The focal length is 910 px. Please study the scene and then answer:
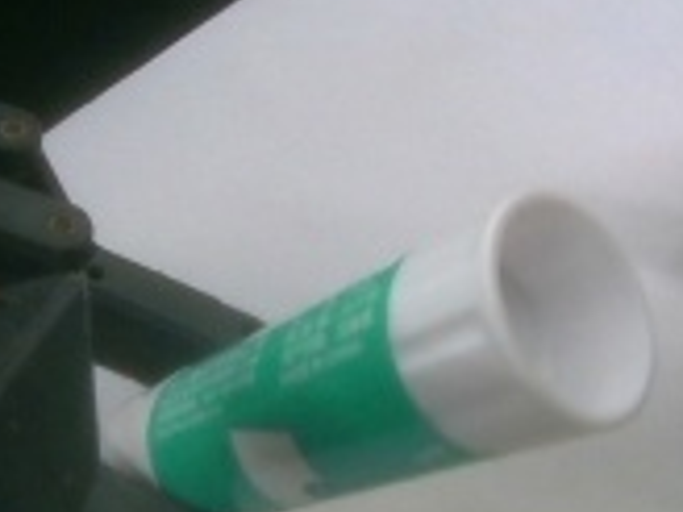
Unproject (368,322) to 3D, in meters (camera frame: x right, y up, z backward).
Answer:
(0.003, -0.007, -0.097)

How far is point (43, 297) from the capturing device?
87 millimetres

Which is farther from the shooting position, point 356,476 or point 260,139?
point 260,139

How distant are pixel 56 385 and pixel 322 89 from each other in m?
0.333

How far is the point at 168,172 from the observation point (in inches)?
15.58

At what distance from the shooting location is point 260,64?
0.452 m

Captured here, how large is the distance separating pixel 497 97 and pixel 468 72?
0.094 feet

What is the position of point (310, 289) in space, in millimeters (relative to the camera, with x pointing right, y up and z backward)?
(-10, -11, -294)

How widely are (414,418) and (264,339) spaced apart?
2.9 centimetres

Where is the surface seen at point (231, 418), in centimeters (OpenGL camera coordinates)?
(-1.4, -2.1, -11.6)

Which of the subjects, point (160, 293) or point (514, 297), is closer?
point (514, 297)

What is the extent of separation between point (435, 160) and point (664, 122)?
7.8cm

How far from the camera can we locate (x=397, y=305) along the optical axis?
9.3 centimetres

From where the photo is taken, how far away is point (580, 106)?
1.049 feet

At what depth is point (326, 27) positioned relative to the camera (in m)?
0.458

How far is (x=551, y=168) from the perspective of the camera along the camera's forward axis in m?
0.297

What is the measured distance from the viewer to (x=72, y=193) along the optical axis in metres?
0.418

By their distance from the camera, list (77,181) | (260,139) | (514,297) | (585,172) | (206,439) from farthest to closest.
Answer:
1. (77,181)
2. (260,139)
3. (585,172)
4. (206,439)
5. (514,297)

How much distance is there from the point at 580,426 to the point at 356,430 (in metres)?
0.025

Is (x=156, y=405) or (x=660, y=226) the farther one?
(x=660, y=226)

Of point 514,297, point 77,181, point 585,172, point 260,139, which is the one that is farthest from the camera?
point 77,181

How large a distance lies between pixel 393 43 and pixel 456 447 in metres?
0.343

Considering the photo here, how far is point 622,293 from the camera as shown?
3.85 inches
